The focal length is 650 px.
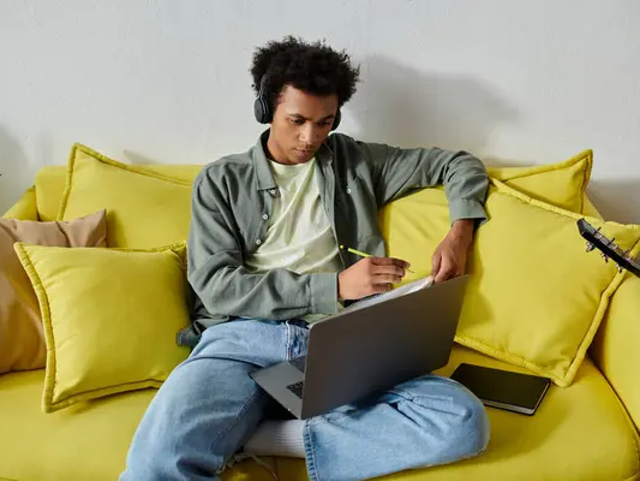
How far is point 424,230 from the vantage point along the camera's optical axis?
1.63m

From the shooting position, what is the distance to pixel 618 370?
136 cm

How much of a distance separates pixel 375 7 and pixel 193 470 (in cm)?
125

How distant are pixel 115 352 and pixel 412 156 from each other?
2.85ft

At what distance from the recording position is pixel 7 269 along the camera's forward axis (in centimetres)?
153

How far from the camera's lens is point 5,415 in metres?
1.38

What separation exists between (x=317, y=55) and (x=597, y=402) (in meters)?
0.97

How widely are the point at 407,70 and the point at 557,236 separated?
65cm

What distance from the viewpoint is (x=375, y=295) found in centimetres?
148

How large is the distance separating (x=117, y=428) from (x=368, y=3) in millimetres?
1232

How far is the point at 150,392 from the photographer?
1.47 metres

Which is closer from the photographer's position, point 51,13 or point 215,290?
point 215,290

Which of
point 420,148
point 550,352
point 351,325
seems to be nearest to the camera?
point 351,325

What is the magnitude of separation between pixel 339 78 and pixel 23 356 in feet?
3.22

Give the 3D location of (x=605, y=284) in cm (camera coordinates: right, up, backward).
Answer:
(63, -10, -144)

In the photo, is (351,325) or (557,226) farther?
(557,226)

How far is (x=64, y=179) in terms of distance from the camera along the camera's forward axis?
6.10 feet

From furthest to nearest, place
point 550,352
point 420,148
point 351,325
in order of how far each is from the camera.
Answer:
point 420,148, point 550,352, point 351,325

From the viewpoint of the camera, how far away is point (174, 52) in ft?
6.08

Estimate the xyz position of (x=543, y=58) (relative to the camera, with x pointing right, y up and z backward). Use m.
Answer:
(0.61, 0.49, -1.76)

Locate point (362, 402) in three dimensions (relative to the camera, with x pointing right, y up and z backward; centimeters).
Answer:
(9, -33, -133)

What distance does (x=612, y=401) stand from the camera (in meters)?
1.34

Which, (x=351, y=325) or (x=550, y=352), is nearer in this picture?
(x=351, y=325)
